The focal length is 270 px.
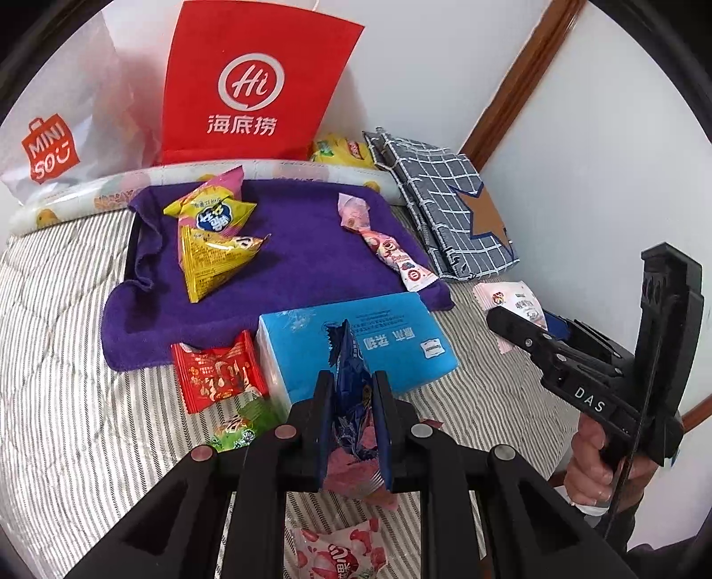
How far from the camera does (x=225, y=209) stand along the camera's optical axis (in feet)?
0.791

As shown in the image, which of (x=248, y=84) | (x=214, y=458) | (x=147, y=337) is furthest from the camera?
(x=248, y=84)

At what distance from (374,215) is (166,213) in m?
0.279

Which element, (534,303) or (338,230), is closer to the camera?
(534,303)

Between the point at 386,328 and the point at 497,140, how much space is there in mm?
658

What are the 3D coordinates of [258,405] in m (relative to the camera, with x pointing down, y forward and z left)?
(0.060, 0.159, 0.058)

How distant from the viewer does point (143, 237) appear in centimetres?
21.8

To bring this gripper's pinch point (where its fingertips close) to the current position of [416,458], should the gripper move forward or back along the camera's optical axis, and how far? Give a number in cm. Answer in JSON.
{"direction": "back", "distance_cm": 6.3}

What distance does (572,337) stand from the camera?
17.1 cm

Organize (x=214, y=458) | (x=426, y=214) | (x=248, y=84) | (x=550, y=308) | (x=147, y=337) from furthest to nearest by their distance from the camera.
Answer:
(x=550, y=308)
(x=426, y=214)
(x=248, y=84)
(x=147, y=337)
(x=214, y=458)

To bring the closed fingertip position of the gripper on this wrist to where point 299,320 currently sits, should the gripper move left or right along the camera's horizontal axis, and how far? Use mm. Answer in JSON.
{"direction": "left", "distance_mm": 37}

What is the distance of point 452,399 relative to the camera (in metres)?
0.276

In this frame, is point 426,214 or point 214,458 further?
point 426,214

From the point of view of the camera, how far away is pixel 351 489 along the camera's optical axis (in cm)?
15.5

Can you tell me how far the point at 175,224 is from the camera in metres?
0.259

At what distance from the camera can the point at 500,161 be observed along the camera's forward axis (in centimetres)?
55.6

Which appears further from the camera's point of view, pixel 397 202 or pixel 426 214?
pixel 397 202

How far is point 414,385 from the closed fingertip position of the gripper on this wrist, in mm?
92

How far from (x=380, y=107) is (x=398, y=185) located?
0.660 ft

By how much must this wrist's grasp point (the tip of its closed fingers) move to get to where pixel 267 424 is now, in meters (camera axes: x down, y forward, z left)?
(0.034, 0.019, 0.050)

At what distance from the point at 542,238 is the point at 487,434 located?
19.52 inches

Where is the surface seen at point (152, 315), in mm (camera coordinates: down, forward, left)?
(5, 195, 175)

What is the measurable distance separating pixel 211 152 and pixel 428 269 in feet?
1.106

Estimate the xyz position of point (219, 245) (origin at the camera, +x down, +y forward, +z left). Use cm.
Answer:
(-5.5, 21.0, 11.2)

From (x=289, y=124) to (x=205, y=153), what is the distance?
124 millimetres

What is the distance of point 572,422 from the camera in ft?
1.123

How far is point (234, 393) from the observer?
18.5cm
